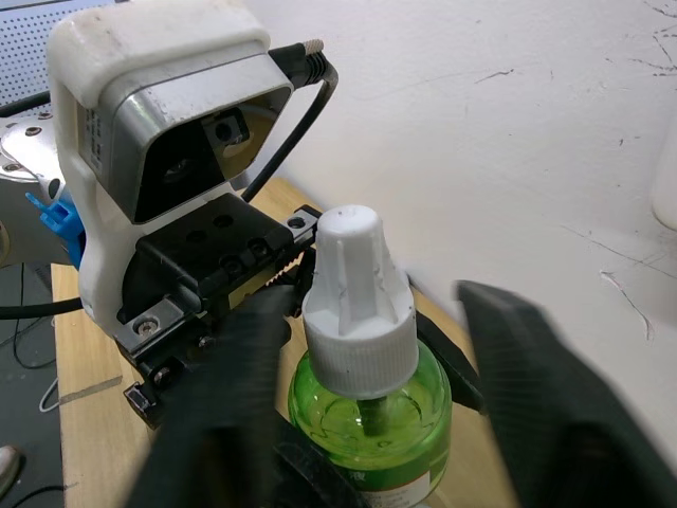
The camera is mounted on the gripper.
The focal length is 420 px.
Q1. Looking at this photo, what's the depth of the spot at 146,381? Round it.
A1. 11 centimeters

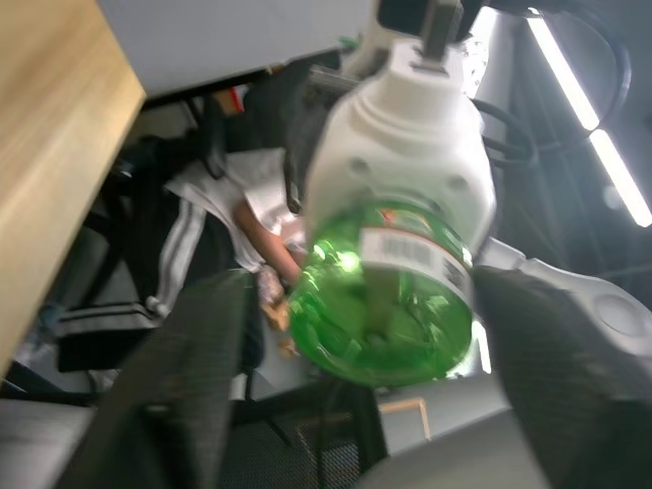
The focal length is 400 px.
Q2. Looking at this photo, what's the depth of the spot at 33,66? Round it.
A2. 39 centimeters

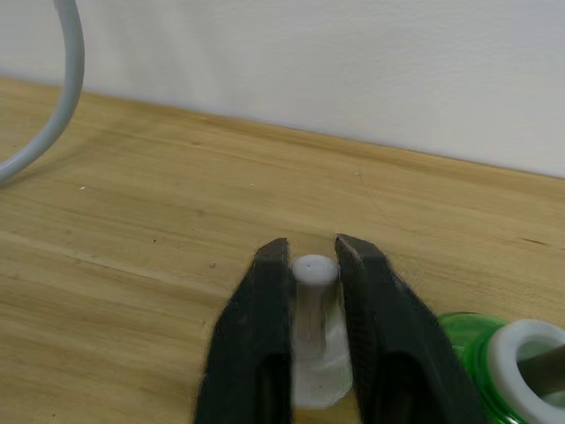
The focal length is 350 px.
Q3. Looking at this photo, what's the depth of the spot at 366,215? Round it.
A3. 18 centimeters

